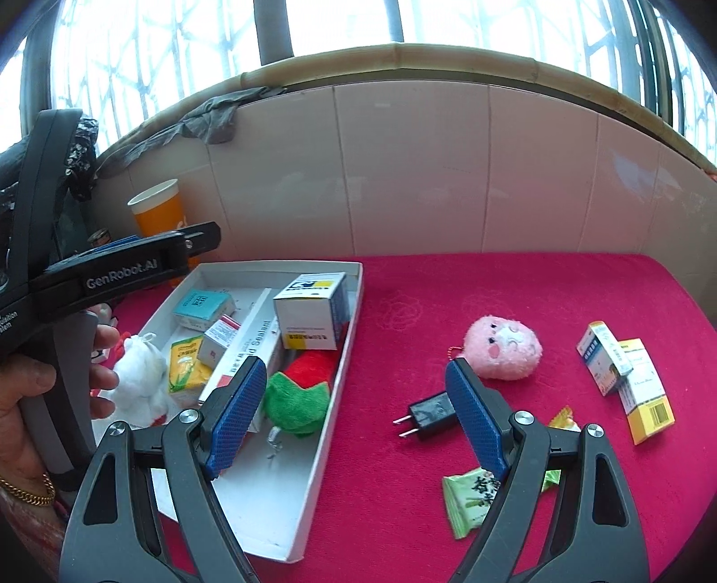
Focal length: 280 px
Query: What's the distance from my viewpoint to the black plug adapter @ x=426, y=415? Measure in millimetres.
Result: approximately 189 millimetres
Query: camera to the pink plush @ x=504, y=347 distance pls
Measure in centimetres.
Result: approximately 20.3 centimetres
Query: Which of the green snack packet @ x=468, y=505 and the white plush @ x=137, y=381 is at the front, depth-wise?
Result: the green snack packet
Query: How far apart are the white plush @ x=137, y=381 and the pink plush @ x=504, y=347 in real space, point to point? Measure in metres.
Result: approximately 0.305 metres
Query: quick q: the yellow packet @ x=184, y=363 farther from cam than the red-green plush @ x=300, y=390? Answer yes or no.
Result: yes
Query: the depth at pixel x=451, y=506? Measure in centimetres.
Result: approximately 13.9 centimetres
